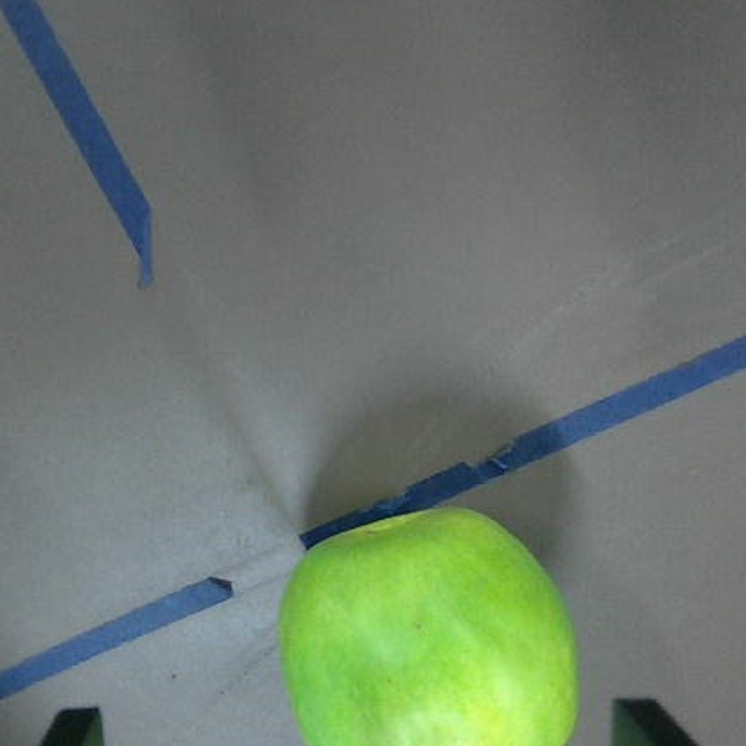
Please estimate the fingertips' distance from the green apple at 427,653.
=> About 5.5 centimetres
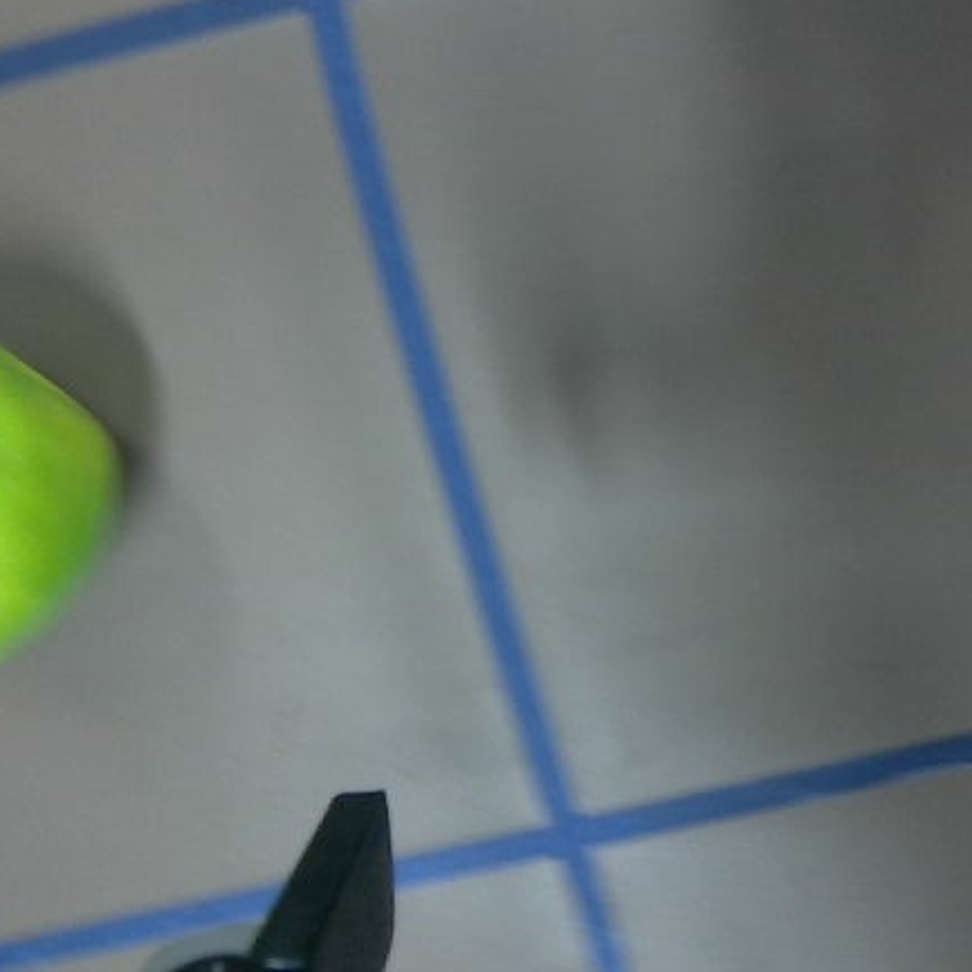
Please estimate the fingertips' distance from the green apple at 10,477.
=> About 18.7 centimetres
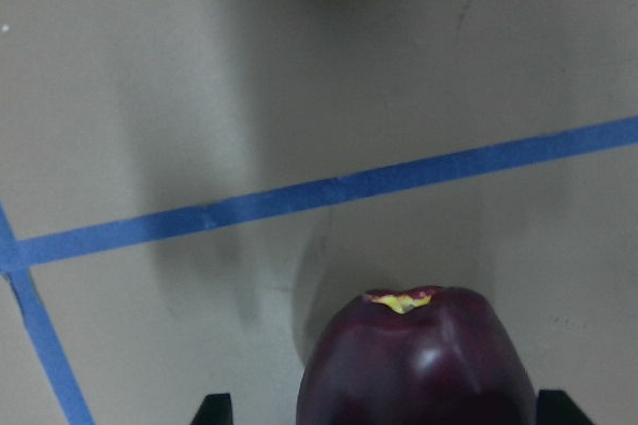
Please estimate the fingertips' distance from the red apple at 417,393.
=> About 1.7 centimetres
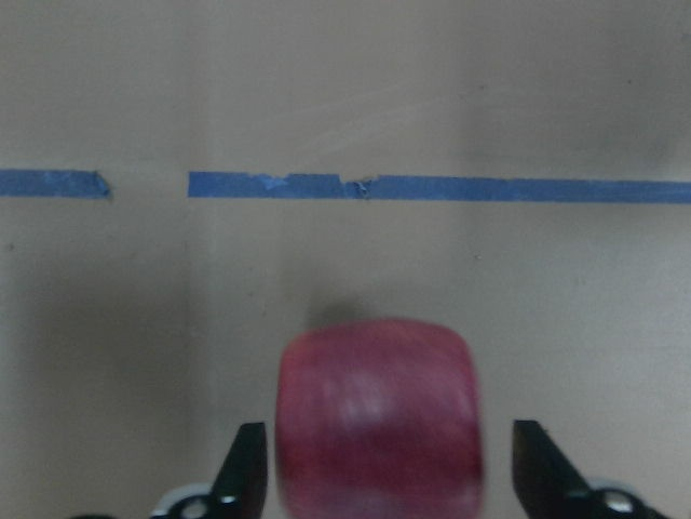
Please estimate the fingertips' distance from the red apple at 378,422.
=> About 1.8 centimetres
